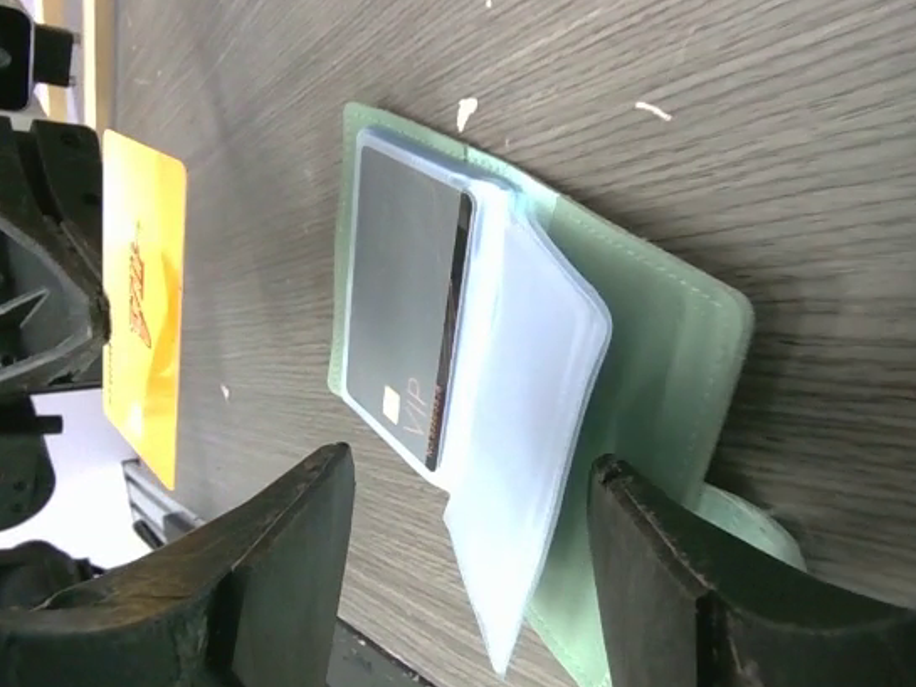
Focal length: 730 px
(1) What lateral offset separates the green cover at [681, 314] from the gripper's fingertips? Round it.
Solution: 4 cm to the right
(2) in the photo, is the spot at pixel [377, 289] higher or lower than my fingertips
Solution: higher
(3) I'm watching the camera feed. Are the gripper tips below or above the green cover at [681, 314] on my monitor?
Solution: below
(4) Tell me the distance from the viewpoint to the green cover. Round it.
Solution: 13 cm
